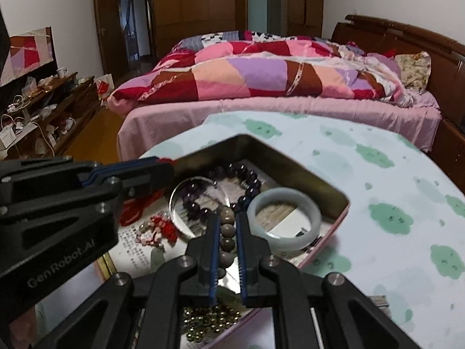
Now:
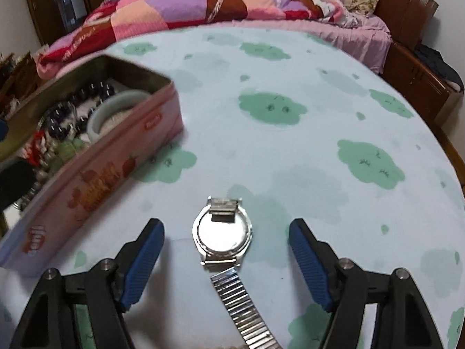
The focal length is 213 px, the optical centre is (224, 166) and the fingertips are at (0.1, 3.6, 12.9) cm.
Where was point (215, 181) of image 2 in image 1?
[365, 282]
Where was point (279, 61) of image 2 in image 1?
[388, 169]
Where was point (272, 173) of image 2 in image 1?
[398, 275]
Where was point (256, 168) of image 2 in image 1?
[388, 271]
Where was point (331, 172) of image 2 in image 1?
[427, 271]
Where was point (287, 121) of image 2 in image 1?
[402, 231]
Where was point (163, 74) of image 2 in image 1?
[336, 188]
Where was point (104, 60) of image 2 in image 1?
[247, 142]
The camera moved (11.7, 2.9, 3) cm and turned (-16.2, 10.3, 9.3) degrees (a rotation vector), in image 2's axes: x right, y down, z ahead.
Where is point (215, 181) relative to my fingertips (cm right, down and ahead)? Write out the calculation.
Same point in image 1: (365, 282)
Lens distortion: too large to triangulate
Estimated depth ~ 15.0 cm
Right of the camera = (x - centre x) * depth / focal length = (215 - 224) * 15.0 / 213 = -0.6 cm
Down from the camera = (y - centre y) * depth / focal length = (181 - 166) * 15.0 / 213 = 1.1 cm
From the fingertips = (right, down, depth) - fingertips = (-0.6, 1.1, 15.0) - (0.1, 3.6, 12.9) = (-0.7, -2.5, 2.1) cm
Would closing now pinch that exact spot? no
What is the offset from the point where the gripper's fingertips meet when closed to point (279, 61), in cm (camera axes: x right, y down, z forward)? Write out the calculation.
Same point in image 1: (388, 169)
Lens distortion: too large to triangulate
Estimated depth ~ 24.1 cm
Right of the camera ~ 7.0 cm
Down from the camera ~ -13.5 cm
From the fingertips = (right, down, depth) - fingertips = (7.0, -13.5, 24.1) - (0.1, 3.6, 12.9) = (6.9, -17.1, 11.2) cm
Would closing now pinch that exact spot? no
